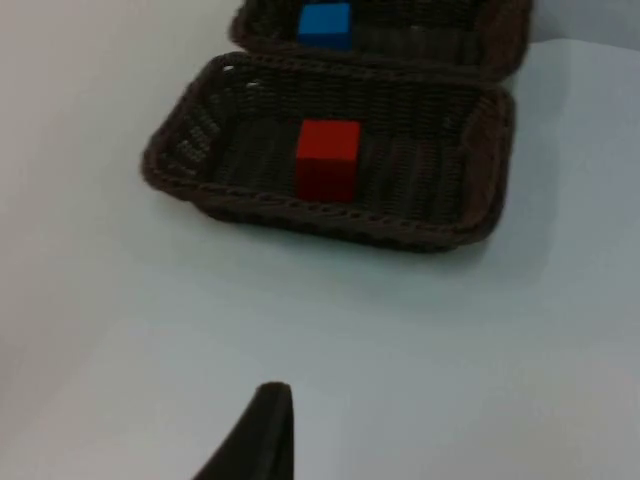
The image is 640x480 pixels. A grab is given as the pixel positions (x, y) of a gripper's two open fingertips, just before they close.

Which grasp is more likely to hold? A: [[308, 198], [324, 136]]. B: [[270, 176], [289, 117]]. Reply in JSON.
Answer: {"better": "A", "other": "misses"}

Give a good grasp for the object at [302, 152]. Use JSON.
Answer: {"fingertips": [[289, 164], [370, 169]]}

